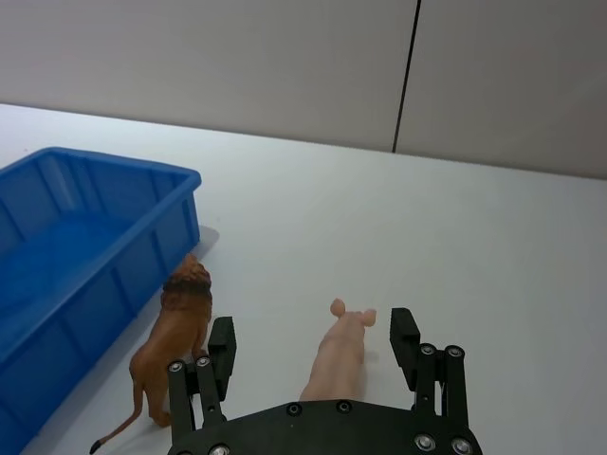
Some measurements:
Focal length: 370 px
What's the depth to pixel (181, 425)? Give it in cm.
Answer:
12.6 cm
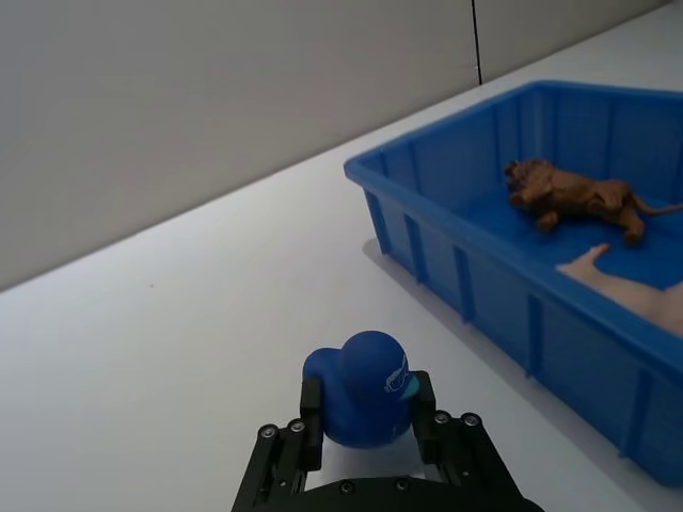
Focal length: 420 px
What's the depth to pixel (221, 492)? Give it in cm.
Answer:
18.3 cm
